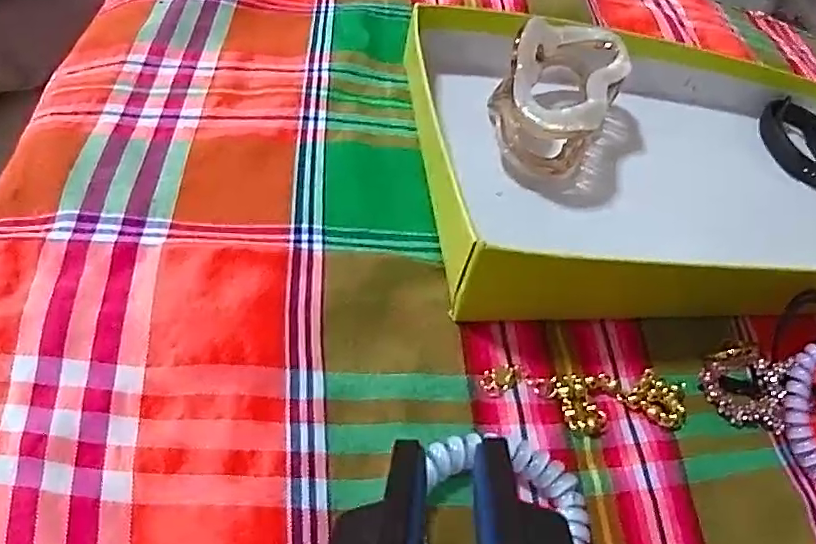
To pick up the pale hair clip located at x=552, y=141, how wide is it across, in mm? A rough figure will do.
Edge to edge, the pale hair clip located at x=552, y=141 spans 41 mm.
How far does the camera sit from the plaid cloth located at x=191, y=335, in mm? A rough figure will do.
In this image, the depth of the plaid cloth located at x=191, y=335 is roughly 167 mm.
